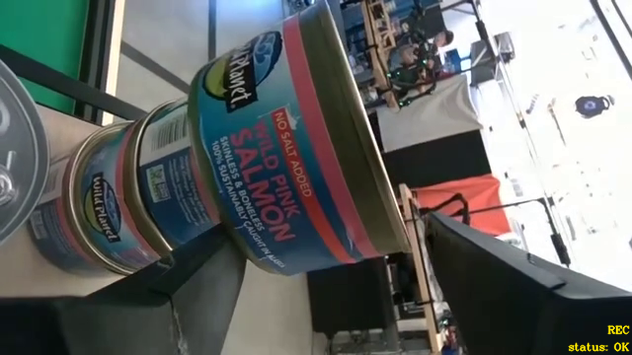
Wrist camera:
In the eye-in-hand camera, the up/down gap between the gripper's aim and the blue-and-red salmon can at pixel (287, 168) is 2.6 centimetres up.
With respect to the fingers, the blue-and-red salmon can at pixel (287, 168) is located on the left.
